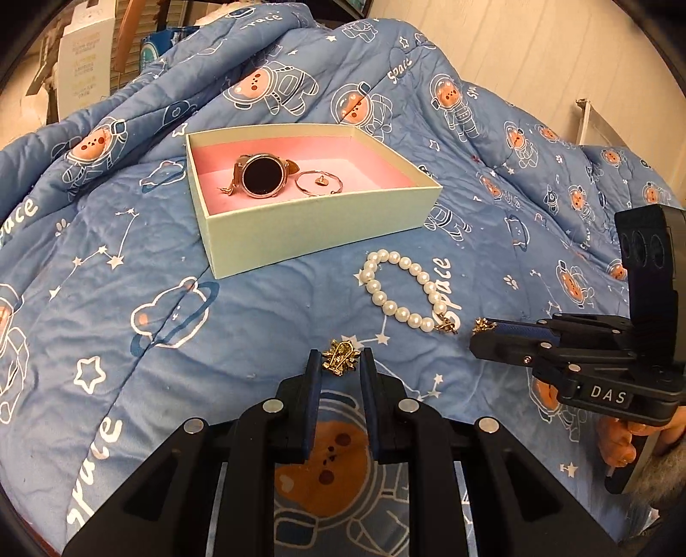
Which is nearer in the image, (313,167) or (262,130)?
(262,130)

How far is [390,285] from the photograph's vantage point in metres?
0.184

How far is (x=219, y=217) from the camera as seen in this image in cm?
12.1

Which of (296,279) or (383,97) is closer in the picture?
(296,279)

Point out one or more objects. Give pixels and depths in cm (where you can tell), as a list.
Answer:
- watch (263,176): 20.3 cm
- small gold ornament (340,365): 12.3 cm
- blue quilt (129,266): 12.9 cm
- pearl bracelet (401,296)
- pale green box (317,240): 17.9 cm
- thin bangle (320,183)

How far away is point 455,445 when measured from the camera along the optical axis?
0.204ft

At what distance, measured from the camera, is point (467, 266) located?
0.740 feet

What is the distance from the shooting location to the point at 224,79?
0.801 feet

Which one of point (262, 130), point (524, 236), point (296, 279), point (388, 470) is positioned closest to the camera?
point (388, 470)

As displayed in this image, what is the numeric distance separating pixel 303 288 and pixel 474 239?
0.672 feet

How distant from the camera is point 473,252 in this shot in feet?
0.801

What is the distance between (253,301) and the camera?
0.147m

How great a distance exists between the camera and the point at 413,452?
6.1 cm

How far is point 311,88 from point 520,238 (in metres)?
0.340

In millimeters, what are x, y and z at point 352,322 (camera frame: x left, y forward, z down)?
(-6, 157, 20)

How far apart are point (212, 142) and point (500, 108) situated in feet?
1.815

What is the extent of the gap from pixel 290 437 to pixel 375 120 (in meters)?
0.383

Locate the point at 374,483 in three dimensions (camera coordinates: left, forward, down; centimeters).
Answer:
(-1.5, 9.4, 8.8)
